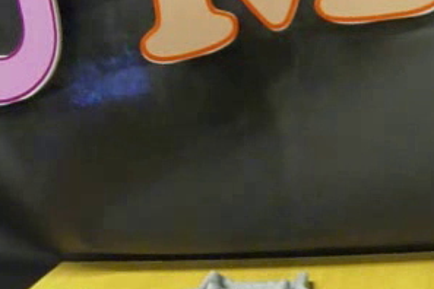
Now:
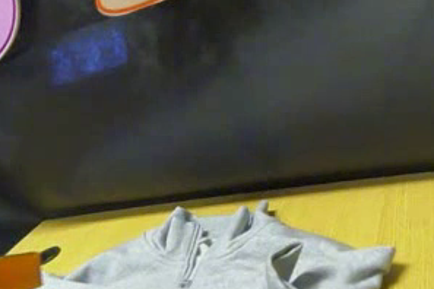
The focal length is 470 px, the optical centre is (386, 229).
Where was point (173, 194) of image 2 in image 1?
[205, 253]
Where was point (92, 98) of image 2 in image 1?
[126, 145]
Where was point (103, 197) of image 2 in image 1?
[130, 246]
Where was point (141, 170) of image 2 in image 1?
[173, 223]
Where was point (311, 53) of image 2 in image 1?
[365, 121]
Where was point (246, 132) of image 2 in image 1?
[289, 196]
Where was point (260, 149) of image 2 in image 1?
[302, 214]
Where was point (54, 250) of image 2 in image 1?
out of view
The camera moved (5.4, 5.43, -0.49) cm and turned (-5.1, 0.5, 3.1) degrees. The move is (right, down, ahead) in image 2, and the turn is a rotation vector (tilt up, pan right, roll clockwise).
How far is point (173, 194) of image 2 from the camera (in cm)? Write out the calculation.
In image 1: (205, 253)
Lens distortion: too large to triangulate
Depth by eye: about 69.5 cm
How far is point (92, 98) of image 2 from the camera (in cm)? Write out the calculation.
In image 1: (126, 145)
Lens distortion: too large to triangulate
Depth by eye: about 58.0 cm
